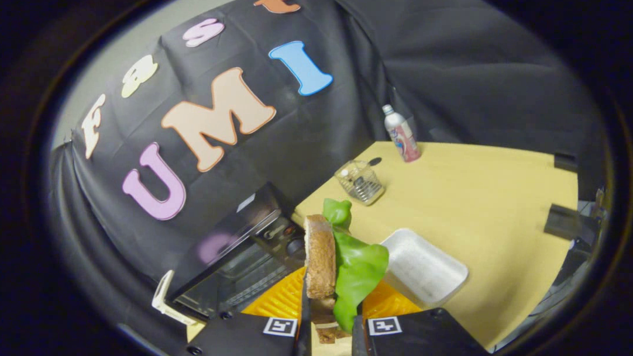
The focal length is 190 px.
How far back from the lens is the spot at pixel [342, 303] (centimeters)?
7.8

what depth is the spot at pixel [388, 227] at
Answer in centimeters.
35.2

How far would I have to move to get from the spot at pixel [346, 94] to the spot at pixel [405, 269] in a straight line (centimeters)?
77.7

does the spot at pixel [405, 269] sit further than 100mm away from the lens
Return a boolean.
true

